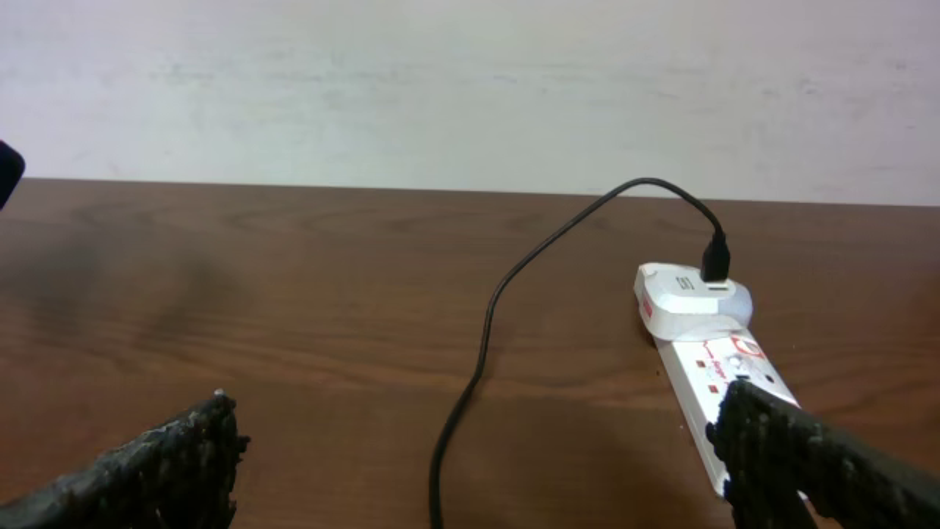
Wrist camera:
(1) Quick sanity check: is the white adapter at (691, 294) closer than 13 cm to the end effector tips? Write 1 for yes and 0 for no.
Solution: 0
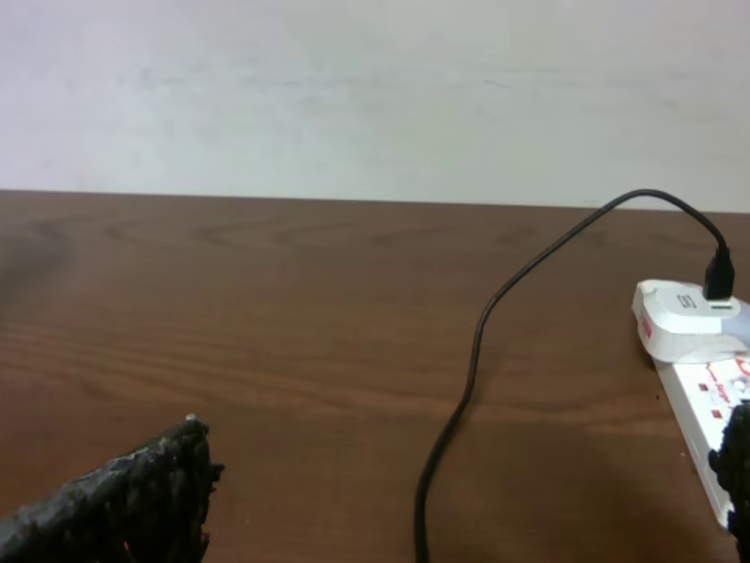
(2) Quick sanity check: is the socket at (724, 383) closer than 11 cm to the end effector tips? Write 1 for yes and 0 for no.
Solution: 0
